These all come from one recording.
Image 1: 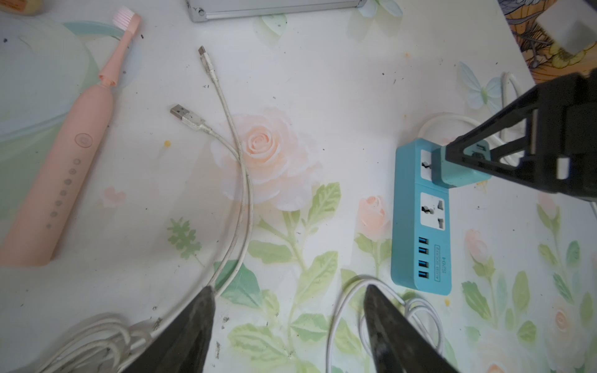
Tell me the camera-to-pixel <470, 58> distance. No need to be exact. 0.37 m.
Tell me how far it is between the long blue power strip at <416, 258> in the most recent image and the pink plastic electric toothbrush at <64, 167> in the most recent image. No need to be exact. 0.32 m.
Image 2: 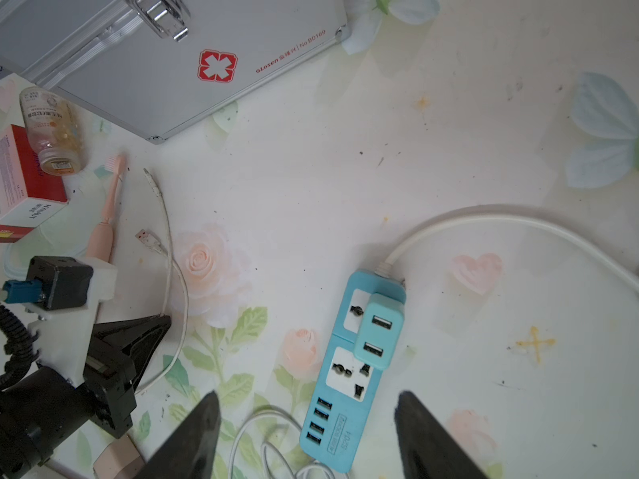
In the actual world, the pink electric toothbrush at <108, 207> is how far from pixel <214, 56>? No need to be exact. 0.23 m.
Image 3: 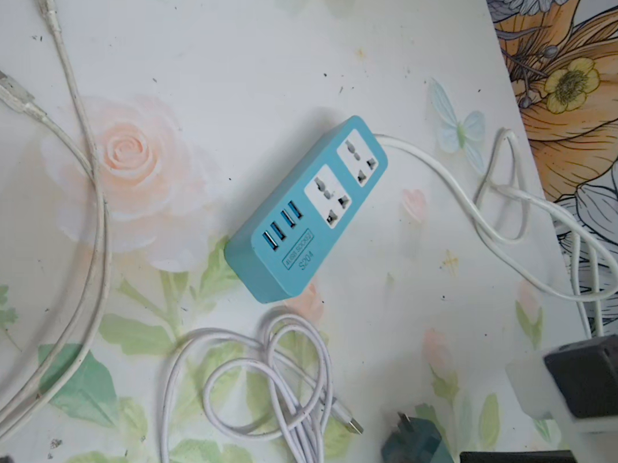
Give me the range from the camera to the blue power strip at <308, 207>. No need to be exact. 0.28 m.
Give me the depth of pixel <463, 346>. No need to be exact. 0.41 m.
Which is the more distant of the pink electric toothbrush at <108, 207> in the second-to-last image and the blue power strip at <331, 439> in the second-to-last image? The pink electric toothbrush.
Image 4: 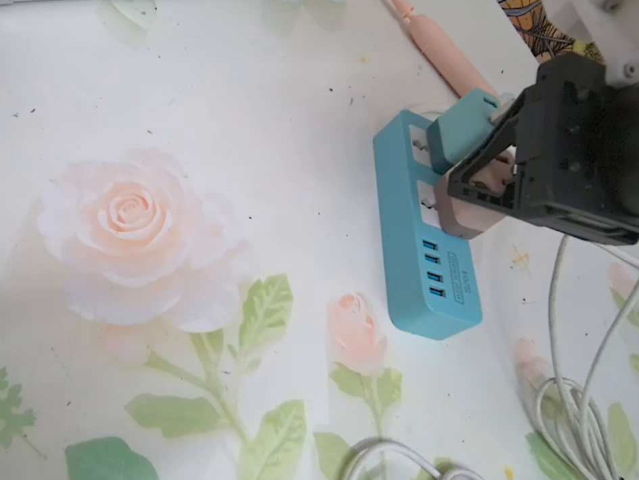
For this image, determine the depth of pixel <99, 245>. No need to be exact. 0.23 m.
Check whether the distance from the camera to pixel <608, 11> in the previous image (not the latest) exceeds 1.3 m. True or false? False.
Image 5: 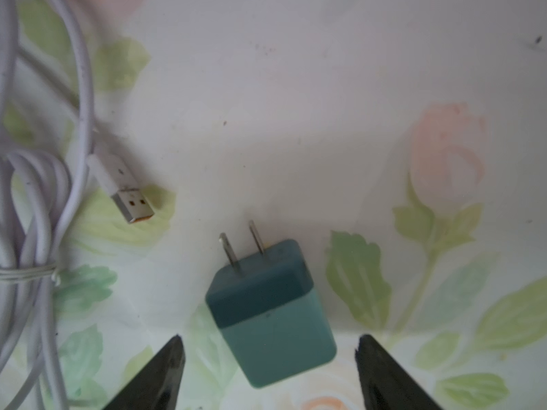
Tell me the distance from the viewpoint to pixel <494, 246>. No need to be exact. 0.11 m.
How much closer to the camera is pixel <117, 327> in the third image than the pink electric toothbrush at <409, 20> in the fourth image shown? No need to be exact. 0.31 m.
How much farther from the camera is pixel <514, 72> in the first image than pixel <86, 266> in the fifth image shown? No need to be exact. 0.29 m.
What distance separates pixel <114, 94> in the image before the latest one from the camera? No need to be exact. 0.27 m.
